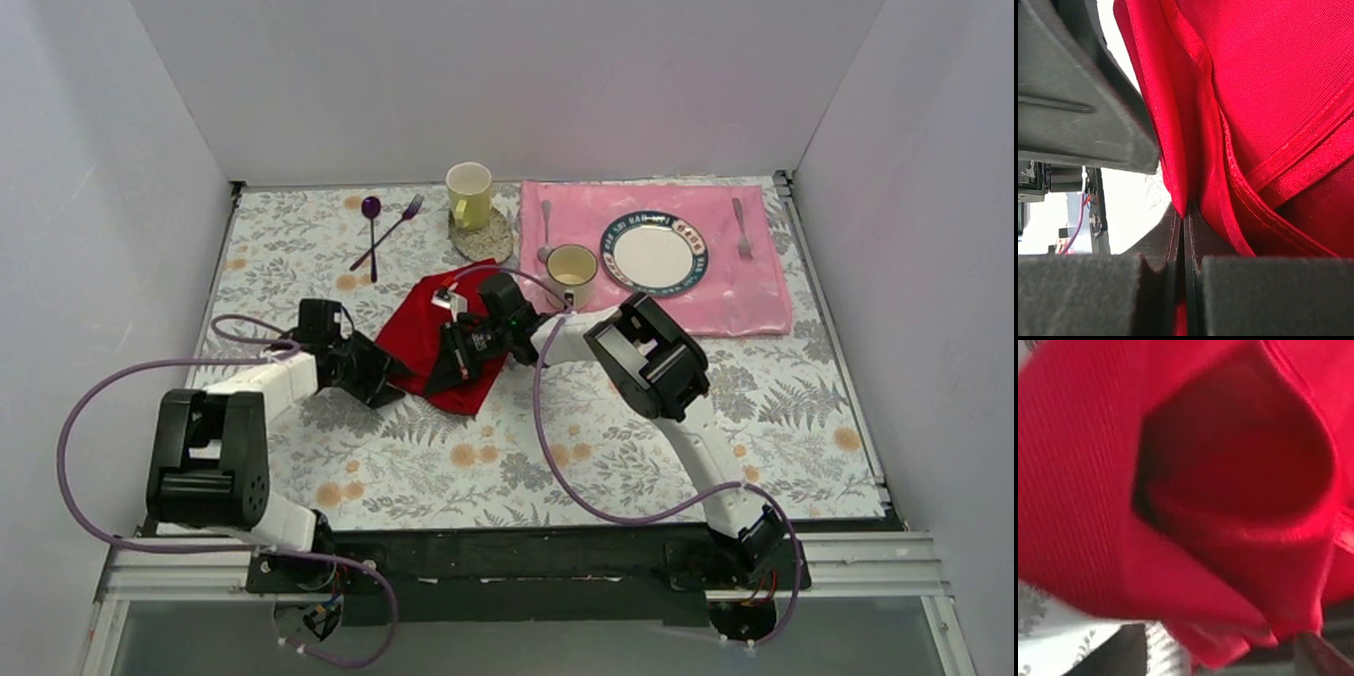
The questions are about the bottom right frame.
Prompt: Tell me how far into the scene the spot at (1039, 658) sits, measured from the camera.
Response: approx. 14.8cm

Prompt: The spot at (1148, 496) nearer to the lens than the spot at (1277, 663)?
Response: yes

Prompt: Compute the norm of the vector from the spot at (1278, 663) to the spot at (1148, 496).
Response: approx. 7.7cm

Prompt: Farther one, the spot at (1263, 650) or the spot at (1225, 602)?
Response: the spot at (1263, 650)

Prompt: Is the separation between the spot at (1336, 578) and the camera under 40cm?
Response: yes

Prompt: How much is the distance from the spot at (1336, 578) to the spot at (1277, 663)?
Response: approx. 3.0cm

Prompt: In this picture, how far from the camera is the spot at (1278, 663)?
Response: approx. 16.5cm

